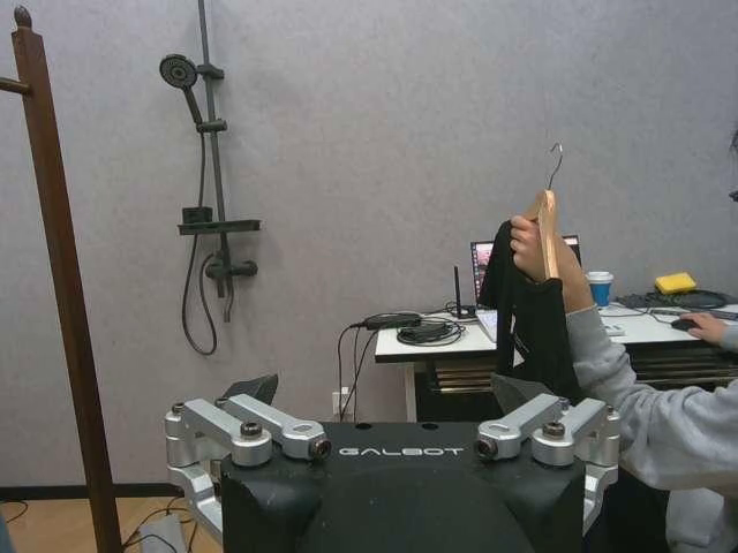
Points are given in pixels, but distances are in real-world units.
(1) Work out how far the point at [697, 225] is from the point at [574, 48]. Use a full sentence.
Solution: From the point at [697, 225] to the point at [574, 48] it is 2.6 feet.
(2) Estimate how far the point at [170, 399] lies from the point at [75, 33] in the physical scene. Use a full sentence.
Solution: The direct distance between the point at [75, 33] and the point at [170, 399] works out to 4.8 feet.
(3) Estimate how far from the lens the point at [170, 399] is. Tell me briefly.
Solution: The point at [170, 399] sits 6.0 feet from the camera.
